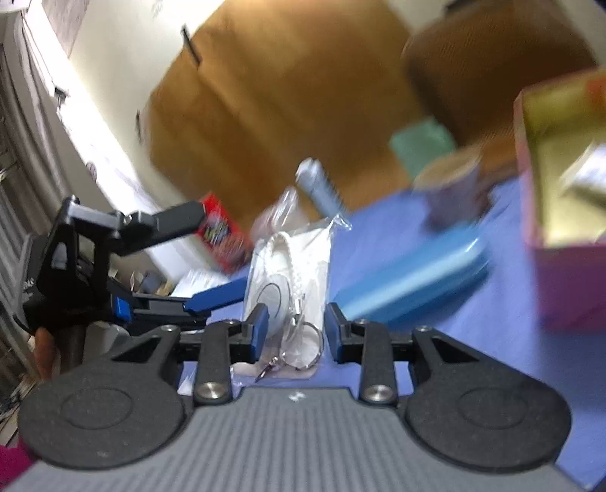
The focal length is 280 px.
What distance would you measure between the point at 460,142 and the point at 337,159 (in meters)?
0.263

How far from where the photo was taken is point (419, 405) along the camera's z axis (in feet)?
0.155

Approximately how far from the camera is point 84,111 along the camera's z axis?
74.2cm

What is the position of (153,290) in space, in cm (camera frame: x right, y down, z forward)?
(-48.8, 17.1, 86.3)

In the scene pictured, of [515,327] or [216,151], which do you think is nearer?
[515,327]

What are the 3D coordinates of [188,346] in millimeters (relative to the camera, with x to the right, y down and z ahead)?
(-35, 35, 82)

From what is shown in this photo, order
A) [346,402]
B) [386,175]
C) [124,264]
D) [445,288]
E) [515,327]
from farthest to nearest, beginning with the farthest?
[124,264] > [386,175] > [445,288] > [515,327] > [346,402]

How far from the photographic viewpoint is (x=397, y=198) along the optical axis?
1.516 ft

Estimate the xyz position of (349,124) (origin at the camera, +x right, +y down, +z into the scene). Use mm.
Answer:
(108, -233, 524)

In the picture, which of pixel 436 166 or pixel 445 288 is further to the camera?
pixel 436 166

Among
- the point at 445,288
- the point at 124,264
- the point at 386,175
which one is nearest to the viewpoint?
the point at 445,288

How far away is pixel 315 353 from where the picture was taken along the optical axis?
12.1 cm

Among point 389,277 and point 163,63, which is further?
point 163,63

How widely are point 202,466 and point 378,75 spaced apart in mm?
559

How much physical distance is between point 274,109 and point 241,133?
0.113 m

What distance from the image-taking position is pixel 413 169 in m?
0.414

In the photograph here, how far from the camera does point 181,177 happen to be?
796mm

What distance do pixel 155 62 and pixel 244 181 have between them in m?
0.450

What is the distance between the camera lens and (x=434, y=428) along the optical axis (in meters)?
0.040

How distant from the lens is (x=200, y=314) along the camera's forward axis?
0.219m

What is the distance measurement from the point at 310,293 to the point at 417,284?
0.109m

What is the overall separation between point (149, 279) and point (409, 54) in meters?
0.967

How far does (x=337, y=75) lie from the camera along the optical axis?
1.549ft
